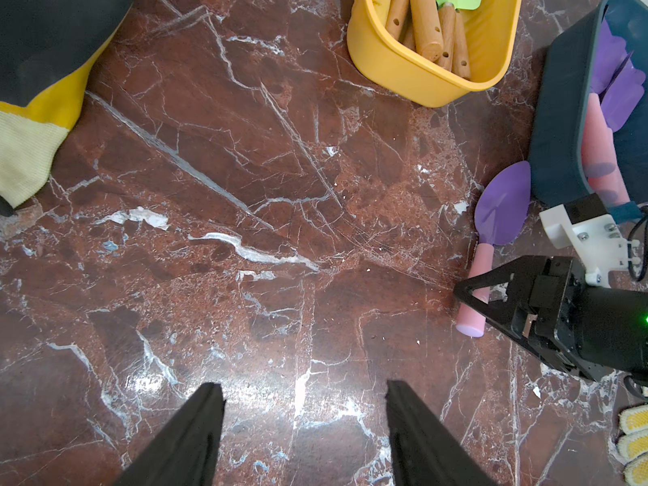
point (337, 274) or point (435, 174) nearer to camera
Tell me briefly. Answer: Point (337, 274) is nearer.
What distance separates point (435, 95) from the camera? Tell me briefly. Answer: Maybe 11.5 inches.
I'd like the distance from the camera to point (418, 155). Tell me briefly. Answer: The camera is 12.7 inches from point (418, 155).
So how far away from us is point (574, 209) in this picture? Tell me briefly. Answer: Point (574, 209) sits about 10.7 inches away.
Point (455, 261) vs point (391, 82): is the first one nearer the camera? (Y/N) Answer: N
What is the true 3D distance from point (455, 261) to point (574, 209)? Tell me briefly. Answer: Best guess: 4.4 inches.
